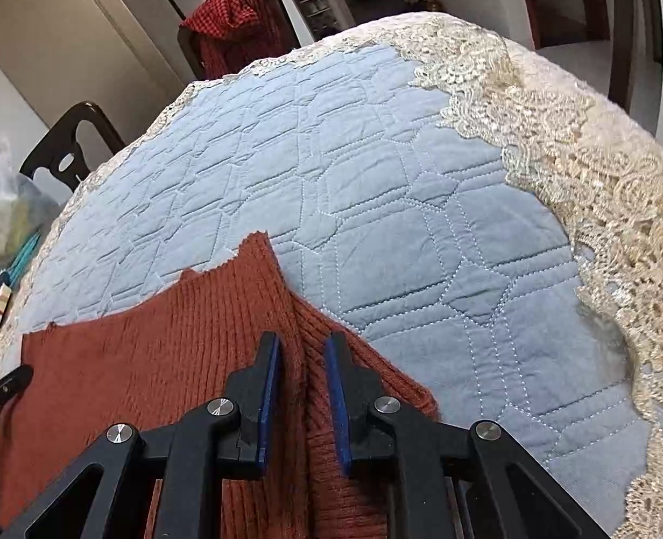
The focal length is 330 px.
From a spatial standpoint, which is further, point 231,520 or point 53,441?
point 53,441

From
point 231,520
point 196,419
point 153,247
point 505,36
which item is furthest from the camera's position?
point 505,36

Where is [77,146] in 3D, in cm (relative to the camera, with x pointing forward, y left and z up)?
(67.2, 69.6, 34.1)

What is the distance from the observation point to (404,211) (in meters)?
0.154

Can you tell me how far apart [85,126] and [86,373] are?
852mm

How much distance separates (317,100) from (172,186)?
0.161m

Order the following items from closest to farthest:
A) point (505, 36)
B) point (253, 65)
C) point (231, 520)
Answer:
1. point (231, 520)
2. point (253, 65)
3. point (505, 36)

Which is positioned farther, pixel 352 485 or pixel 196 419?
pixel 352 485

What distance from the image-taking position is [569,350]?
8.9cm

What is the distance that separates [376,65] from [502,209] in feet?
0.707

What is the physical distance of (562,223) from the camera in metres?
0.115

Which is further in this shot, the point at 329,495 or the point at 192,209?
the point at 192,209

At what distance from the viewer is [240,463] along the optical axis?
67 mm

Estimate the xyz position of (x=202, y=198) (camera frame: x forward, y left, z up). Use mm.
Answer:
(246, 103, 57)

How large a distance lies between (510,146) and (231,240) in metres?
0.172

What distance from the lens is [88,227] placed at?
35.0 cm

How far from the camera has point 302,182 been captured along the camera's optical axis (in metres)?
0.202

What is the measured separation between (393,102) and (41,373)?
1.171 ft

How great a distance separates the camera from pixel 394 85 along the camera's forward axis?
233mm

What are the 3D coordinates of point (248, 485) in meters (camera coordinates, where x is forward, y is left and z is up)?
(0.104, 0.029, -0.083)

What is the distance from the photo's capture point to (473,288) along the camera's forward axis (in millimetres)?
118

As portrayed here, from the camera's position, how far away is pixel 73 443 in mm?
137

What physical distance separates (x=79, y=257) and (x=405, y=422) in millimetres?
390
